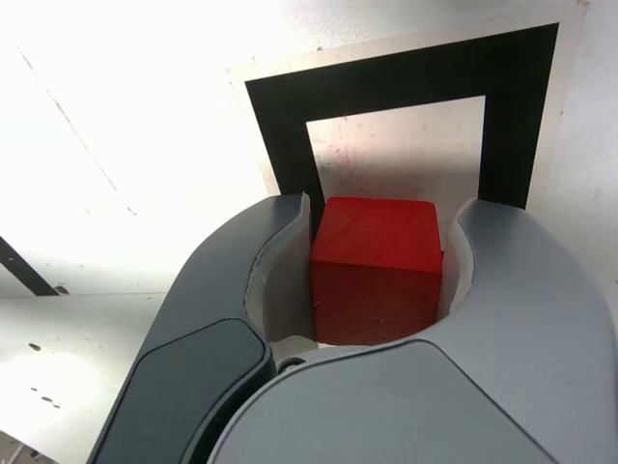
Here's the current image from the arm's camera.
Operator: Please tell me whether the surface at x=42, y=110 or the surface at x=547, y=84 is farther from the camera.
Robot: surface at x=42, y=110
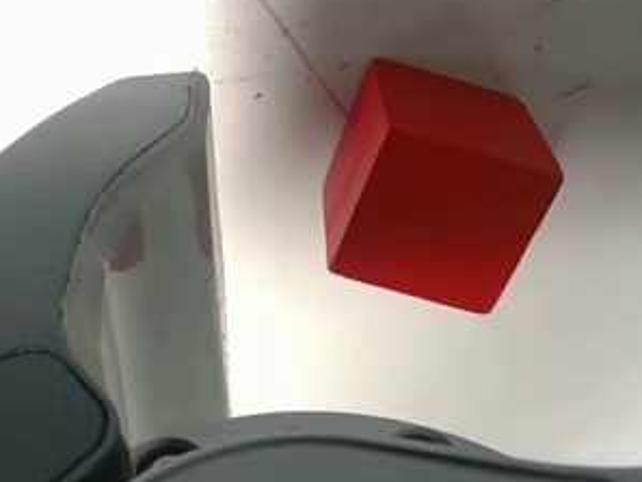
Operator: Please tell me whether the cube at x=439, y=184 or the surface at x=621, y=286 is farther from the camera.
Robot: surface at x=621, y=286
